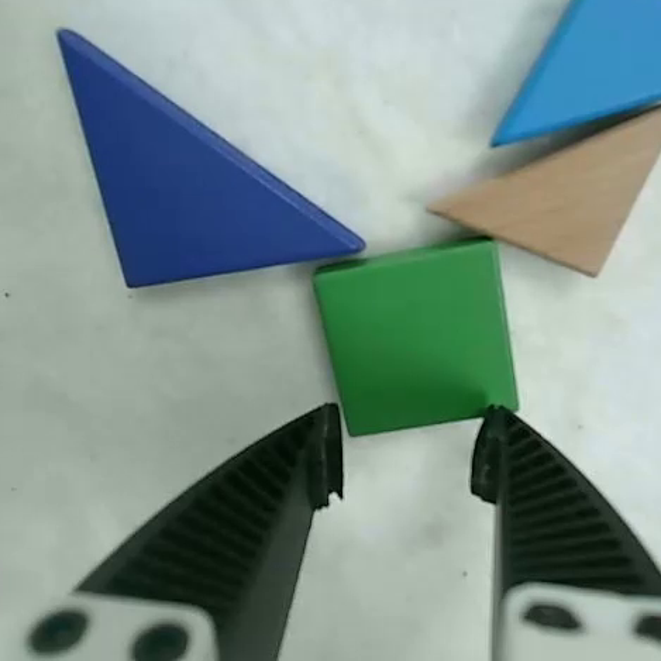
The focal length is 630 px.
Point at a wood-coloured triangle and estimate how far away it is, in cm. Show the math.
Position in the image: (571, 196)
Endpoints: (556, 151), (603, 264)
Apparent size = sqrt((603 - 556)^2 + (264 - 151)^2) = 122 px
Physical size ≈ 2.2 cm
Distance = focal length * physical size / apparent size = 630 * 2.2 / 122 = 11.4 cm
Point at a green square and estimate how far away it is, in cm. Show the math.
Position in the image: (415, 331)
Endpoints: (328, 353), (508, 323)
Apparent size = sqrt((508 - 328)^2 + (353 - 323)^2) = 182 px
Physical size ≈ 3.5 cm
Distance = focal length * physical size / apparent size = 630 * 3.5 / 182 = 12.1 cm
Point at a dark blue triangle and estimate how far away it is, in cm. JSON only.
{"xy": [185, 183], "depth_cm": 11.7}
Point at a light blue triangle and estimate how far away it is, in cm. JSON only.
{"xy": [623, 55], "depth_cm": 10.4}
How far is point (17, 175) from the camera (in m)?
0.127
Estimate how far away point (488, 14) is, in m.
0.112
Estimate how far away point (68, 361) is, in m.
0.139
